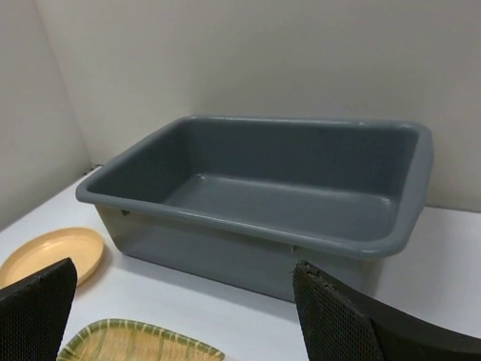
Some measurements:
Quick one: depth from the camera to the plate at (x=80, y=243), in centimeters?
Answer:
Approx. 74.1 cm.
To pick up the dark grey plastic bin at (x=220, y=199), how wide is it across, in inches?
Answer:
Approx. 17.6 in.
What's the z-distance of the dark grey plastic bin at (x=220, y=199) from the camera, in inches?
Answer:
Approx. 31.5 in.
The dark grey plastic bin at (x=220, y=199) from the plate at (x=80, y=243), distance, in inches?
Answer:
Approx. 11.9 in.
